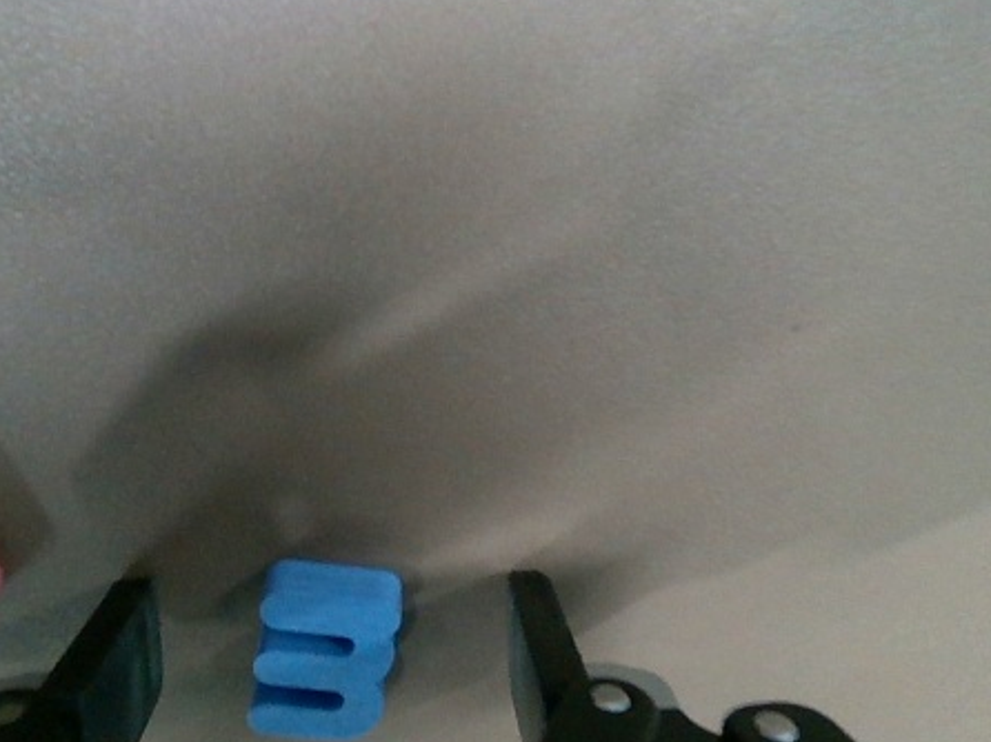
[INFO] width of the blue letter @ 325,647 in scene (cm): 2
